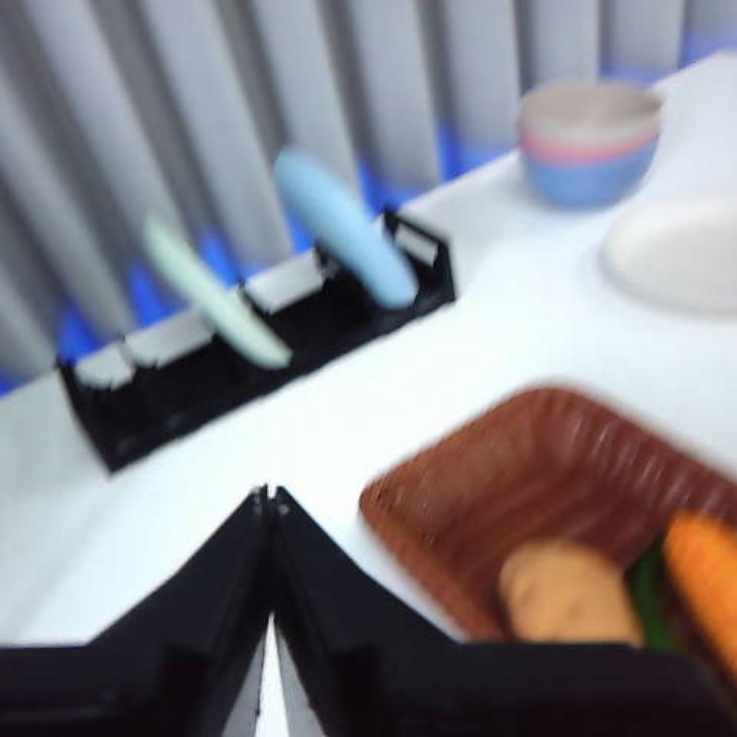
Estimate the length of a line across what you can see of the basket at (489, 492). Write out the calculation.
Physical size ~ 19.8 cm
Edge pixels: (396, 561), (679, 447)
Size in the image = sqrt((679 - 396)**2 + (561 - 447)**2) = 305 px
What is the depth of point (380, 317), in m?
0.72
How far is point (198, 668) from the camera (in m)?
0.07
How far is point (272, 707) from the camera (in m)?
0.46
